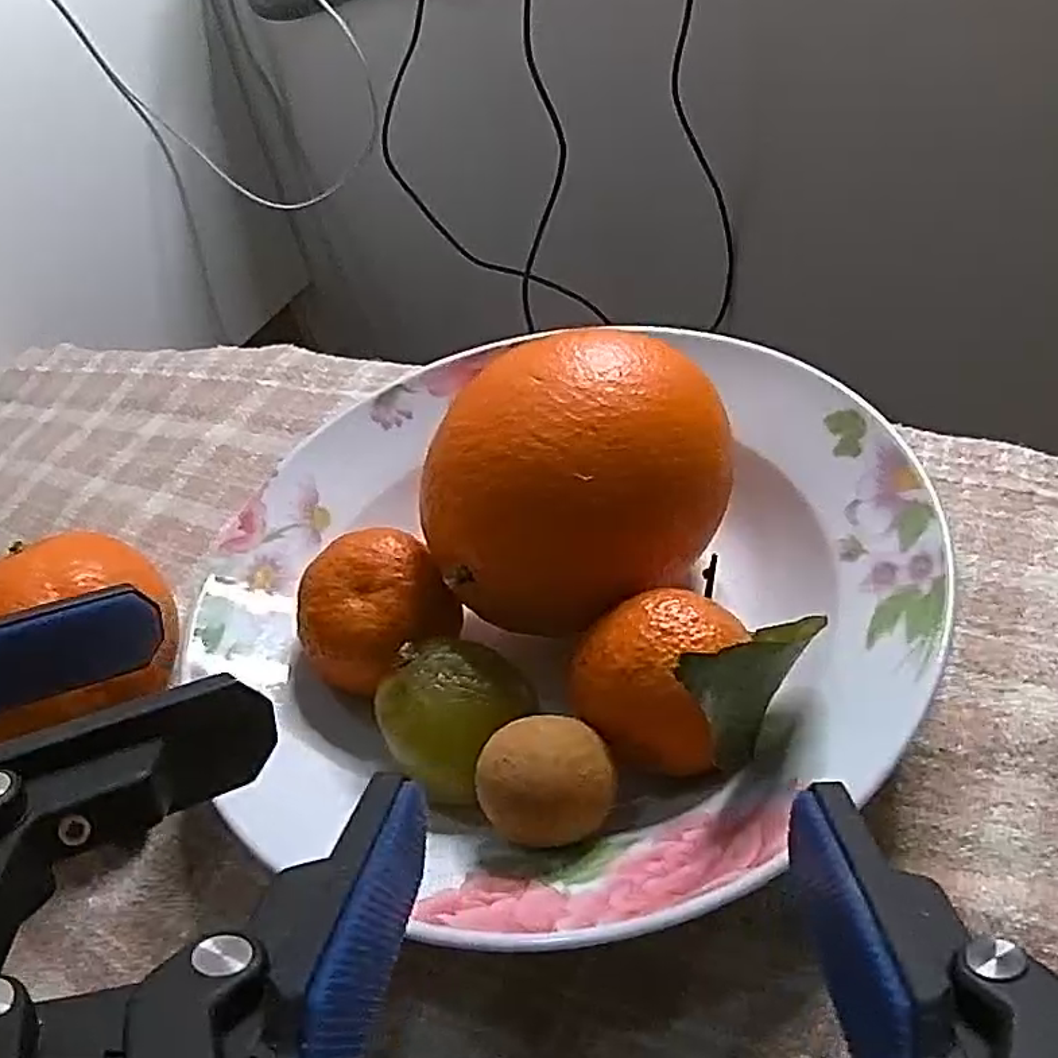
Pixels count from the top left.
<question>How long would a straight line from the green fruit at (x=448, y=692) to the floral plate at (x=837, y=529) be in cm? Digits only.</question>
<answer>9.7</answer>
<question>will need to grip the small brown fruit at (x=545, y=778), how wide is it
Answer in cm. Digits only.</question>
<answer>2.6</answer>
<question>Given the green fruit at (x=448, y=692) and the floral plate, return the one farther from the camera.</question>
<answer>floral plate</answer>
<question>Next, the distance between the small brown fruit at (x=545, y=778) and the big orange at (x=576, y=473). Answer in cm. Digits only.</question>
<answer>5.8</answer>
